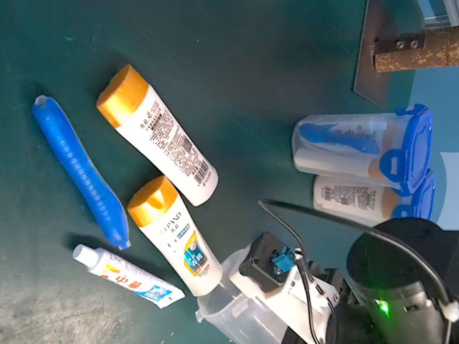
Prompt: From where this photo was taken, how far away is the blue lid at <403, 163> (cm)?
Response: The camera is 33.9 centimetres from the blue lid at <403, 163>.

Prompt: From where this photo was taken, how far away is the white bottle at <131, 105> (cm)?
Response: The camera is 23.1 centimetres from the white bottle at <131, 105>.

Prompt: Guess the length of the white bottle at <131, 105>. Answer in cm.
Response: Approximately 11.9 centimetres.

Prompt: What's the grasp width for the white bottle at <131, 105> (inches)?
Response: roughly 1.4 inches

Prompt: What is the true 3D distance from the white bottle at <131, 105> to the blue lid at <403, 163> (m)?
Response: Around 0.267 metres.

